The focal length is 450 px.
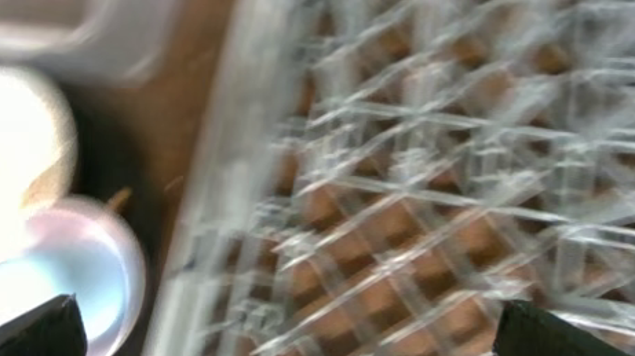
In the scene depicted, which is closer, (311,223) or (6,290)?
(6,290)

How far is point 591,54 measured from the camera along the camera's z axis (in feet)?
1.049

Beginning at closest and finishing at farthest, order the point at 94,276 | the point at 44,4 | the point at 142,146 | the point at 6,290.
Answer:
1. the point at 6,290
2. the point at 94,276
3. the point at 142,146
4. the point at 44,4

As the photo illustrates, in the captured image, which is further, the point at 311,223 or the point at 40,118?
the point at 40,118

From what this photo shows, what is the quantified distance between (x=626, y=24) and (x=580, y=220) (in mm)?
146

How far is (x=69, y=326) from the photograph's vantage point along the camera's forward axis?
0.289 feet

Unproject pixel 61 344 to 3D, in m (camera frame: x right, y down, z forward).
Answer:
(-0.050, 0.032, 0.085)

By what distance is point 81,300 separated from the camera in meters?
0.267

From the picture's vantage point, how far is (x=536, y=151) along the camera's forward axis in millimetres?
309

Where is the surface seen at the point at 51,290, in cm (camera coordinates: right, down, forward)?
(-15.8, 6.7, 25.7)

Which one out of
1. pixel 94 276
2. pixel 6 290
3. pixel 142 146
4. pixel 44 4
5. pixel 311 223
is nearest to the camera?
pixel 6 290

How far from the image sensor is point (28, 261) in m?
0.264

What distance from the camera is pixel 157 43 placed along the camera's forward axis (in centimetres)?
38.9

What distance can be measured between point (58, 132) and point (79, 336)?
341 millimetres

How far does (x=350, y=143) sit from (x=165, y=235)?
0.161 metres

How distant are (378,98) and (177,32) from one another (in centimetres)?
19.3

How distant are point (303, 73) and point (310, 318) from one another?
182 millimetres

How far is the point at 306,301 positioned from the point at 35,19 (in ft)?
1.230

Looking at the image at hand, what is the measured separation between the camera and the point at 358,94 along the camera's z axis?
0.338m

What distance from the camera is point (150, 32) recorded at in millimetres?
393

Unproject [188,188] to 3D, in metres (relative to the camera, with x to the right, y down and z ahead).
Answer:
(-0.104, 0.009, 0.353)

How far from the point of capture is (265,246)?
1.068 feet
